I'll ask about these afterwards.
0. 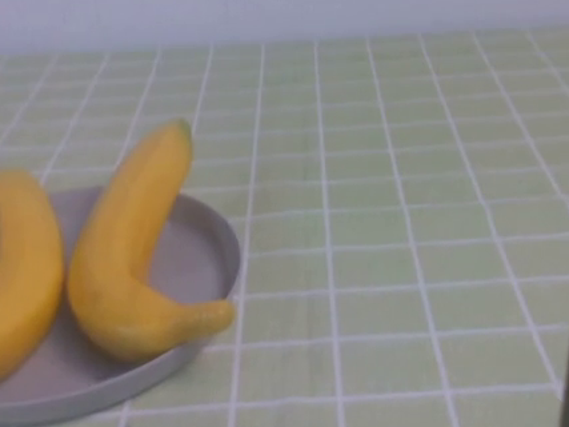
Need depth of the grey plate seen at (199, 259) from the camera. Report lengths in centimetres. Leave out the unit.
46.3
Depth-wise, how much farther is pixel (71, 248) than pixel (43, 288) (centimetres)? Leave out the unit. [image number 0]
8.1
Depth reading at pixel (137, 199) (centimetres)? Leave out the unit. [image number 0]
44.7
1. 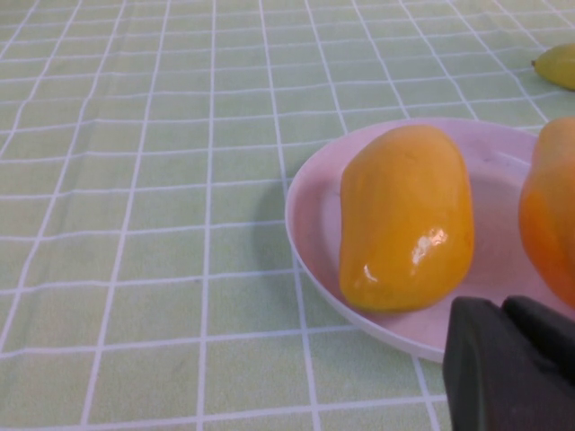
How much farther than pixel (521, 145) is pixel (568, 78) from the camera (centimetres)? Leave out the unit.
7.2
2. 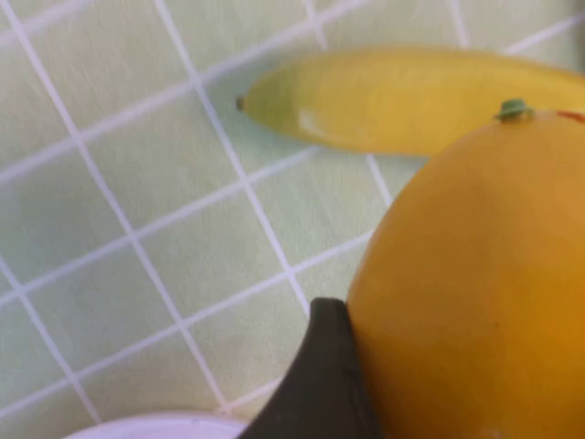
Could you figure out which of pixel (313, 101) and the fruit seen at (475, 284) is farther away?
pixel (313, 101)
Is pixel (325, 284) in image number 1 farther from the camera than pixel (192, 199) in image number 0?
No.
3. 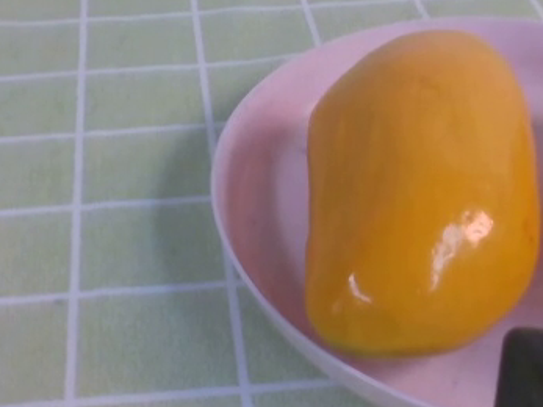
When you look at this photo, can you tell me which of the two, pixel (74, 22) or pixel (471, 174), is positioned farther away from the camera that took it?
pixel (74, 22)
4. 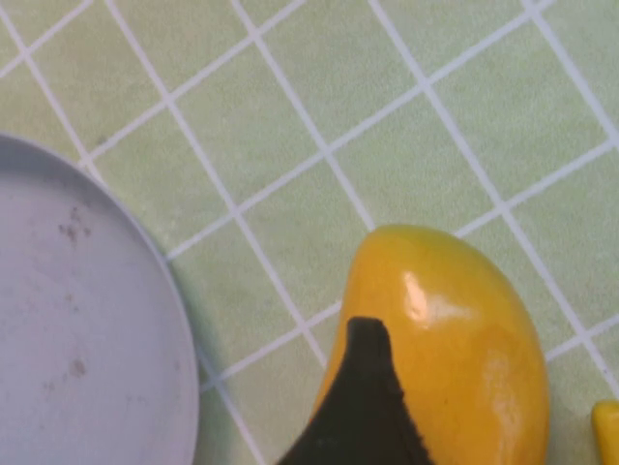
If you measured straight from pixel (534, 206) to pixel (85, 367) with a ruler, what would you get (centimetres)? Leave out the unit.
15.8
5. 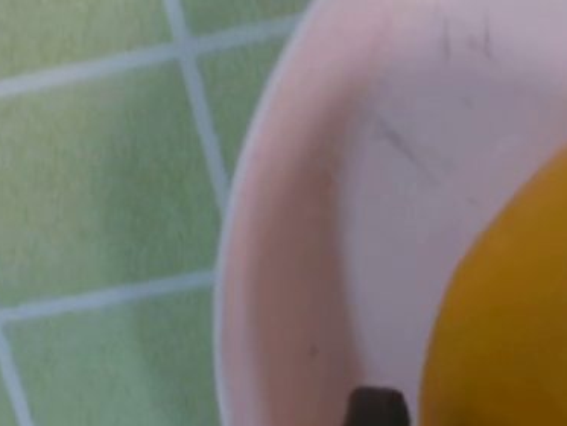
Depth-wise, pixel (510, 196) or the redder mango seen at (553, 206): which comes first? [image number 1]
redder mango seen at (553, 206)
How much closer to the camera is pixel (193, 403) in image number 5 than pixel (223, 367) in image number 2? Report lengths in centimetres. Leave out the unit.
5.2
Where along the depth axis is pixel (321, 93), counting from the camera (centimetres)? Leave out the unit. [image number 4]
18.8
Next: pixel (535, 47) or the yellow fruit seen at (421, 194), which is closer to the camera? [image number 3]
yellow fruit seen at (421, 194)
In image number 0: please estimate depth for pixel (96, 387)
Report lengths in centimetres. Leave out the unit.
36.0
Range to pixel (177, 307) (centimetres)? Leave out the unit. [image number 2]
22.8
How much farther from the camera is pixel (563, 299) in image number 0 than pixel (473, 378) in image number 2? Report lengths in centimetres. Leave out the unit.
32.9
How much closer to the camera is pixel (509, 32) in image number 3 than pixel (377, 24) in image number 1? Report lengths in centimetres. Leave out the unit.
17.3
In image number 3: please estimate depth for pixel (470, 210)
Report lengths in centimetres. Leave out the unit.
23.4
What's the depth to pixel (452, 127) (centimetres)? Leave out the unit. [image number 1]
35.4
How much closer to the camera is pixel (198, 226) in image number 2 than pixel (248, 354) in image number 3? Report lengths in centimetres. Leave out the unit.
4.6
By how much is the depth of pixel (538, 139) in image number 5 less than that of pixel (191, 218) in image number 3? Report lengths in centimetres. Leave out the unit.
15.3
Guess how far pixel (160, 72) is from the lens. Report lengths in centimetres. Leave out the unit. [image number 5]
17.0
